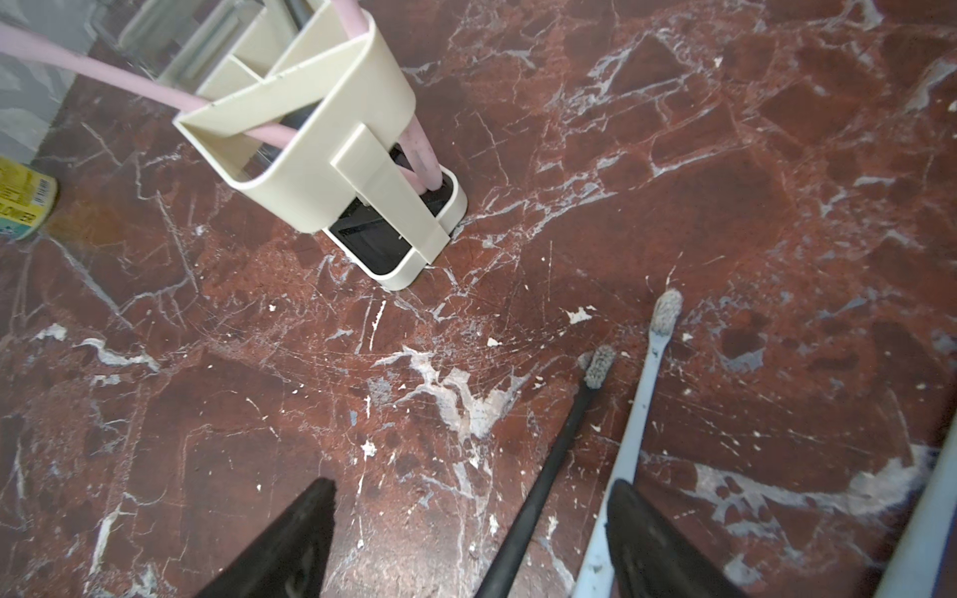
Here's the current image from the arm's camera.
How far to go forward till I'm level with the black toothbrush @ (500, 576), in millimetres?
26 millimeters
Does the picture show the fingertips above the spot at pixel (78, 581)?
yes
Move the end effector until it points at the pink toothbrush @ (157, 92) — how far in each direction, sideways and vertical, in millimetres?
128 millimeters to the left and 98 millimeters up
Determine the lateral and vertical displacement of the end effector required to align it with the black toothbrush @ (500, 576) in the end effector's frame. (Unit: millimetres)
15 millimeters to the right and 93 millimeters down
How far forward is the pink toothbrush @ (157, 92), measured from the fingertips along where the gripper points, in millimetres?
96 millimeters
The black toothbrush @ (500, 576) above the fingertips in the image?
no
